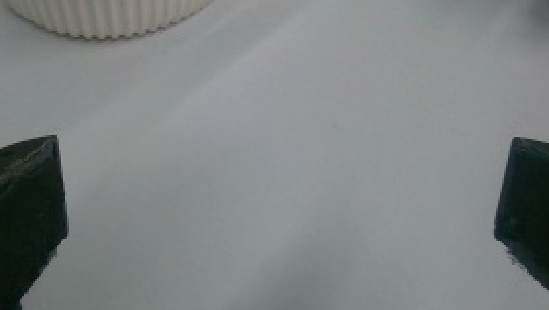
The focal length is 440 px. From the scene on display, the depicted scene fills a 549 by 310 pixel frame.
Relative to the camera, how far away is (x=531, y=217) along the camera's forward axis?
0.086 m

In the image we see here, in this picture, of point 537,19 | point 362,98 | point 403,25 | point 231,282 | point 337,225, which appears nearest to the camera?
point 231,282

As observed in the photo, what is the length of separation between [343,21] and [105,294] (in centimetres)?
21.3

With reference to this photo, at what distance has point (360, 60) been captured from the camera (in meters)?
0.261

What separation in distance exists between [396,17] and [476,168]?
4.87 inches

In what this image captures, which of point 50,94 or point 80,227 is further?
point 50,94

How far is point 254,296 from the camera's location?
165 millimetres

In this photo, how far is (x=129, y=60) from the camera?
0.232m

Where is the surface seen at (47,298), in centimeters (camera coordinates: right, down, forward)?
(-7.9, 5.0, 15.2)

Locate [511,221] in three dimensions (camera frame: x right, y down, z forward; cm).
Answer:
(4.6, 1.3, 9.0)

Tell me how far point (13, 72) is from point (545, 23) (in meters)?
0.341

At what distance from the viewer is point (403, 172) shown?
0.212m

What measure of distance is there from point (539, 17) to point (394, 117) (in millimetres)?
170

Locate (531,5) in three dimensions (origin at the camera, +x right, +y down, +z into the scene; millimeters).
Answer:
(187, -110, 329)

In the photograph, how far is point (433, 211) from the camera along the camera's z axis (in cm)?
20.1

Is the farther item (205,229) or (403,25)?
(403,25)

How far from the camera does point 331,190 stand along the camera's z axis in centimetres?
20.0

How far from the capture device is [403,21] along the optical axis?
29.3 centimetres

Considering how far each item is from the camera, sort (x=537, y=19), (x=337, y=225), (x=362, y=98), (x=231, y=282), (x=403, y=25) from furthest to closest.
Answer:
(x=537, y=19) → (x=403, y=25) → (x=362, y=98) → (x=337, y=225) → (x=231, y=282)

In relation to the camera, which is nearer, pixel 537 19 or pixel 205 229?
pixel 205 229

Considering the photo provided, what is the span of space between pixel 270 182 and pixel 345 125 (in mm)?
55

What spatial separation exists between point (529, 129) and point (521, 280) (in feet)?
0.305

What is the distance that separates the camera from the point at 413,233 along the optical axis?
193 millimetres
